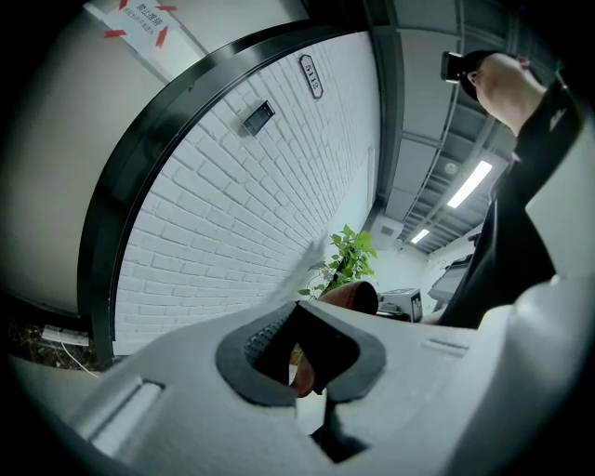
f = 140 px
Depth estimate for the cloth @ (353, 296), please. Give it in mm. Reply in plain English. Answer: Measured from the camera, the cloth @ (353, 296) is 140 mm away.
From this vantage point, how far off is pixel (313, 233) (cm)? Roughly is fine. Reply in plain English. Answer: Pixel (313, 233) appears at a camera distance of 131 cm.
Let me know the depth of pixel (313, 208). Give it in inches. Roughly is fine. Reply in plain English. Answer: In camera coordinates, pixel (313, 208) has a depth of 44 in.
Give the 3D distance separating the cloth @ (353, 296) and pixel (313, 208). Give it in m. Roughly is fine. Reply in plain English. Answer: The segment joining the cloth @ (353, 296) and pixel (313, 208) has a length of 1.03 m.
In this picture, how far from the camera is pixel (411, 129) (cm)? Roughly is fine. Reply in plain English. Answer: Looking through the camera, pixel (411, 129) is about 140 cm away.
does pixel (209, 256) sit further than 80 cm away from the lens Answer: nope
